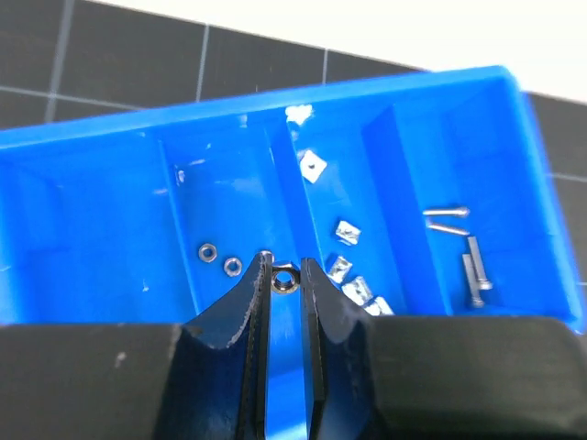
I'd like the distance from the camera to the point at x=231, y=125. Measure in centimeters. about 22.5 centimeters
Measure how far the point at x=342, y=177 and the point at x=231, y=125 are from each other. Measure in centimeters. about 11.5 centimeters
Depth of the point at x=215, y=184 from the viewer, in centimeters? about 28.0 centimeters
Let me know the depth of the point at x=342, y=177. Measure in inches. about 12.0 inches
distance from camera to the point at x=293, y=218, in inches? about 11.1 inches
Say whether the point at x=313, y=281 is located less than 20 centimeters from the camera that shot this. yes
